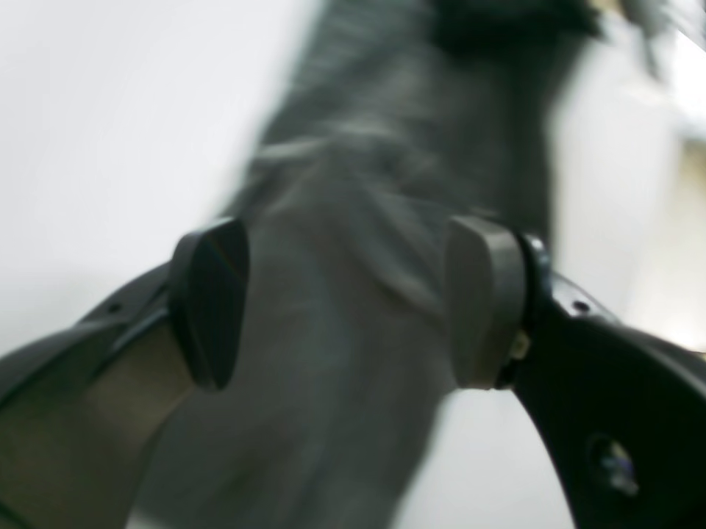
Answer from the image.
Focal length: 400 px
Question: distance between the surface at <336, 507> and the surface at <235, 145> in millimeters? Number only.
Answer: 197

Question: How far from the camera would you say the surface at <115, 261> is in millimeters? Number only.
Answer: 198

Question: Where in the image do you see the shirt fabric, and how far from the camera (in millimeters)?
Answer: <348, 221>, 202 millimetres

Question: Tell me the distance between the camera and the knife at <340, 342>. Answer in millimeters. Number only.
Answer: knife not visible

